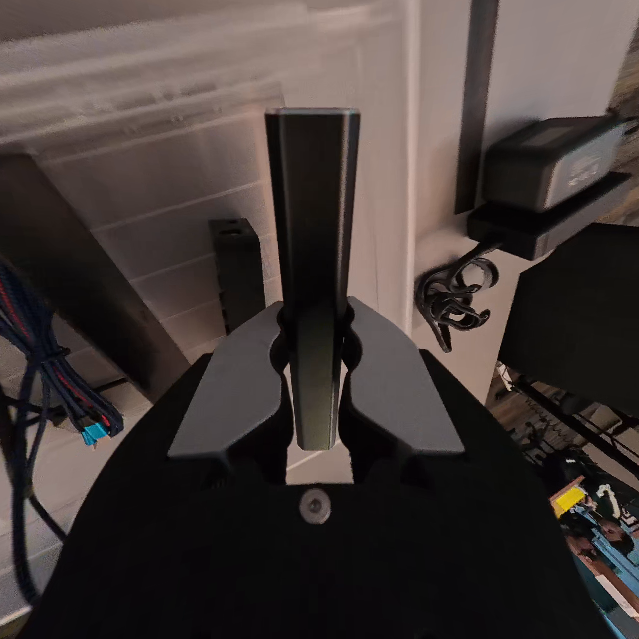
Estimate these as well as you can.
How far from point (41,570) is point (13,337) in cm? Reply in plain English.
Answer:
~26.2 centimetres
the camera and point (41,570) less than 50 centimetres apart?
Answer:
yes
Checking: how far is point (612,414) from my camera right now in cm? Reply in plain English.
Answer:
The camera is 403.6 centimetres from point (612,414).
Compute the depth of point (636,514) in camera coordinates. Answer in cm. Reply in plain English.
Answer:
287.0 centimetres.
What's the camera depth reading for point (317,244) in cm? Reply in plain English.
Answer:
I'd say 8.5 centimetres.
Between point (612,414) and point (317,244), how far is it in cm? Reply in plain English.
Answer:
They're about 610.2 centimetres apart.
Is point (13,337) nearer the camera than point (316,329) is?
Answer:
no
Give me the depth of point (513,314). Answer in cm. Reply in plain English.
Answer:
Roughly 61.2 centimetres from the viewpoint.
